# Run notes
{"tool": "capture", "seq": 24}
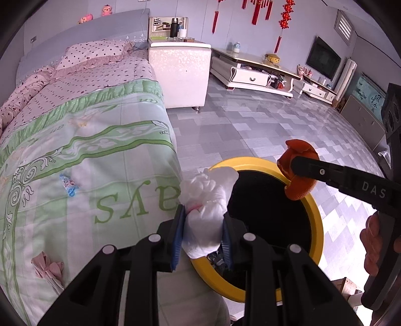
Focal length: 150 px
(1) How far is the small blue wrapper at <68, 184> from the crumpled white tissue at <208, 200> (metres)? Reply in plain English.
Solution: The segment joining the small blue wrapper at <68, 184> and the crumpled white tissue at <208, 200> has a length of 0.310 m.
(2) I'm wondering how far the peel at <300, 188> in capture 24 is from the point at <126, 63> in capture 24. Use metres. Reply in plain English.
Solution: The segment joining the point at <126, 63> in capture 24 and the peel at <300, 188> in capture 24 has a length of 1.245 m.
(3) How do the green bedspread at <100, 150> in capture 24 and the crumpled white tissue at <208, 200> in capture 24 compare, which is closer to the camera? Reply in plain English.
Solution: Of the green bedspread at <100, 150> in capture 24 and the crumpled white tissue at <208, 200> in capture 24, the lower depth value goes to the crumpled white tissue.
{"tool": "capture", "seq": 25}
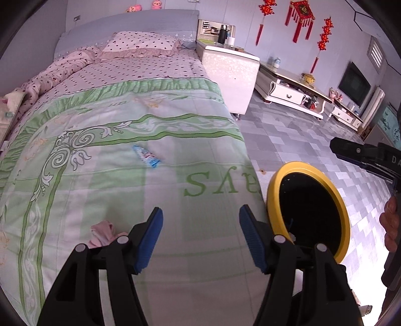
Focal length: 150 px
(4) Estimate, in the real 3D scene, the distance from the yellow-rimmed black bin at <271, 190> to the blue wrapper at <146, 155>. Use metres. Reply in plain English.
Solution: Between the yellow-rimmed black bin at <271, 190> and the blue wrapper at <146, 155>, the distance is 0.261 m.
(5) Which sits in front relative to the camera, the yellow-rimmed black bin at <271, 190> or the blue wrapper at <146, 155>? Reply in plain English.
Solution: Of the yellow-rimmed black bin at <271, 190> and the blue wrapper at <146, 155>, the camera is closer to the yellow-rimmed black bin.
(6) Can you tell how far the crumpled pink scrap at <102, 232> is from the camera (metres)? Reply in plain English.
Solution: Looking through the camera, the crumpled pink scrap at <102, 232> is about 0.174 m away.
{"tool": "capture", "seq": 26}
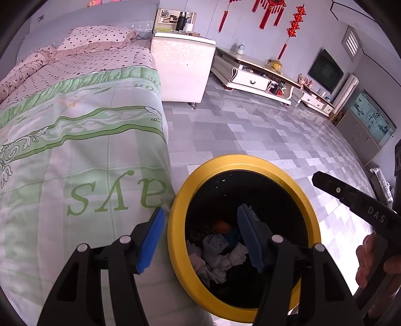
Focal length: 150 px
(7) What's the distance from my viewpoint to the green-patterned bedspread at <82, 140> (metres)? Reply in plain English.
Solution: From the viewpoint of this photo, the green-patterned bedspread at <82, 140> is 0.228 m away.
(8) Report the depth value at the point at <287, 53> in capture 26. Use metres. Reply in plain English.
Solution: The z-distance from the camera to the point at <287, 53> in capture 26 is 1.868 m.
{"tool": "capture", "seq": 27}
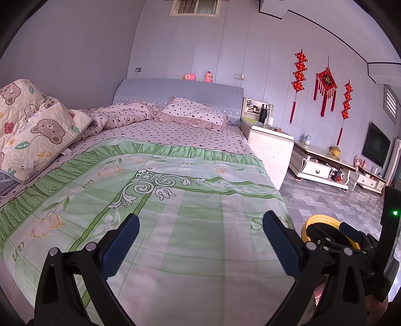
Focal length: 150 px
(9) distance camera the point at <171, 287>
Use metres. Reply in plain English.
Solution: The depth of the point at <171, 287> is 0.209 m.
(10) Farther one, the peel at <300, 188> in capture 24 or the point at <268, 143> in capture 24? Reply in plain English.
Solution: Between the peel at <300, 188> in capture 24 and the point at <268, 143> in capture 24, the one lying at greater depth is the point at <268, 143> in capture 24.
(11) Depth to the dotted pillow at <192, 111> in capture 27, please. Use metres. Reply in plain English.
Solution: The camera sees the dotted pillow at <192, 111> in capture 27 at a depth of 1.694 m.
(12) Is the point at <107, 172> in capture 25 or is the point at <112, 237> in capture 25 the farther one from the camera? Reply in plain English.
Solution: Measured from the camera, the farther of the point at <107, 172> in capture 25 and the point at <112, 237> in capture 25 is the point at <107, 172> in capture 25.
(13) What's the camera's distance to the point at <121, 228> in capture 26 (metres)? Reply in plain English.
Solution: The point at <121, 228> in capture 26 lies at roughly 0.168 m from the camera.
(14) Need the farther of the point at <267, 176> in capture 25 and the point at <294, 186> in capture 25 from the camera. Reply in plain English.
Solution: When the point at <267, 176> in capture 25 and the point at <294, 186> in capture 25 are compared by camera distance, the farther is the point at <267, 176> in capture 25.
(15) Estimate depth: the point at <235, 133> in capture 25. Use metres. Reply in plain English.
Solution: The point at <235, 133> in capture 25 sits 0.390 m from the camera.
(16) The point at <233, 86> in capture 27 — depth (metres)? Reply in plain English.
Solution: The depth at the point at <233, 86> in capture 27 is 2.105 m.
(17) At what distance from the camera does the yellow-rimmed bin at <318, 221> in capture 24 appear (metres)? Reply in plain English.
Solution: The z-distance from the camera to the yellow-rimmed bin at <318, 221> in capture 24 is 0.233 m.
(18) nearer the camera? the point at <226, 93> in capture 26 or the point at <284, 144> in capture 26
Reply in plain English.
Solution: Of the point at <284, 144> in capture 26 and the point at <226, 93> in capture 26, the one nearer the lens is the point at <284, 144> in capture 26.
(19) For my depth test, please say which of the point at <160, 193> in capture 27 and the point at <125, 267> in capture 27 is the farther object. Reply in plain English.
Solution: For the point at <160, 193> in capture 27 versus the point at <125, 267> in capture 27, the deeper object is the point at <160, 193> in capture 27.
